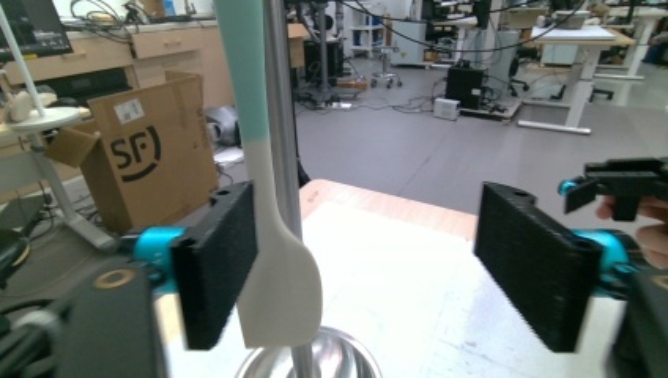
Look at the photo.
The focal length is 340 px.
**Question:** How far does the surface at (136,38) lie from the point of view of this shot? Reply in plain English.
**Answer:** Around 2.33m.

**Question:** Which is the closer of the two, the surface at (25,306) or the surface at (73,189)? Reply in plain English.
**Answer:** Pretty sure it's the surface at (25,306).

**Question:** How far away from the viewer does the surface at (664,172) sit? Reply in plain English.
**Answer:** Around 0.30m.

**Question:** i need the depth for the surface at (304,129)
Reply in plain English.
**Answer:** About 2.96m from the camera.

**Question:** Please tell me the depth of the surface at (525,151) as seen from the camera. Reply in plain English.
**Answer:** It's roughly 2.41m from the lens.

